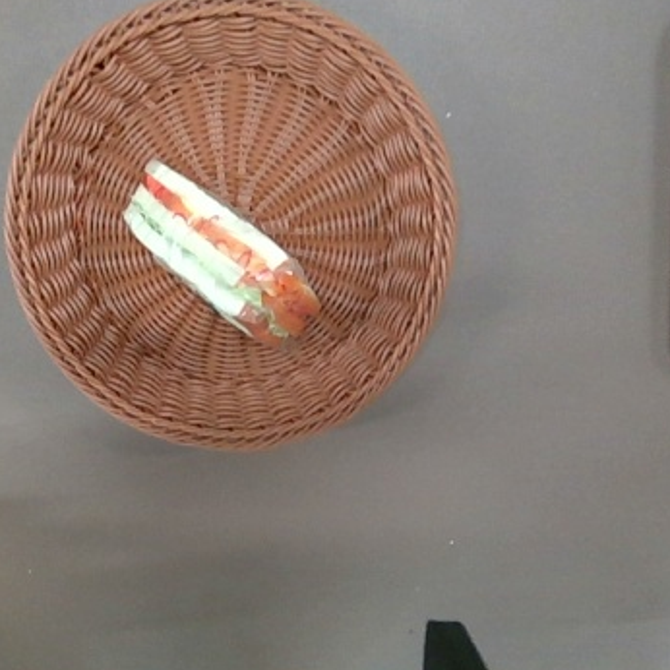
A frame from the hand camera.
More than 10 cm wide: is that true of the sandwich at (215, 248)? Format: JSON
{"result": false}
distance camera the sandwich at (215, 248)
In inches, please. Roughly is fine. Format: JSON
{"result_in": 17}
